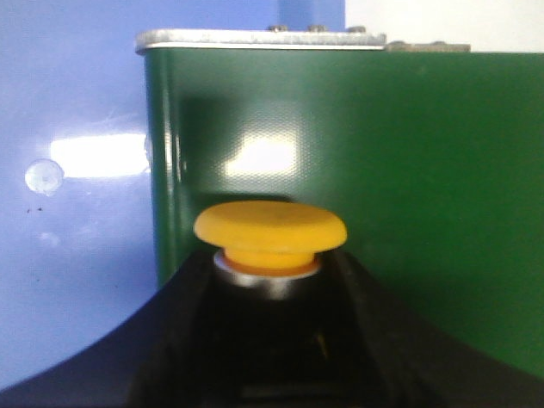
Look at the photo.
From this vantage point, how far off is the green conveyor belt @ (382, 188)? Report lengths in inches. No need to be exact. Just the number.
6
Pixel (27, 133) to the button @ (270, 234), how far? Report lengths in inches. No need to be exact. Just the number.
5
Report the depth value at the button @ (270, 234). Report lengths in inches. No need to be exact. Just the number.
4
whats closer to the camera pixel (237, 393) or pixel (27, 133)
pixel (237, 393)
How far off is pixel (194, 120) from whoever took this picture? Report lengths in inches. No need to be exact. Just the number.
5
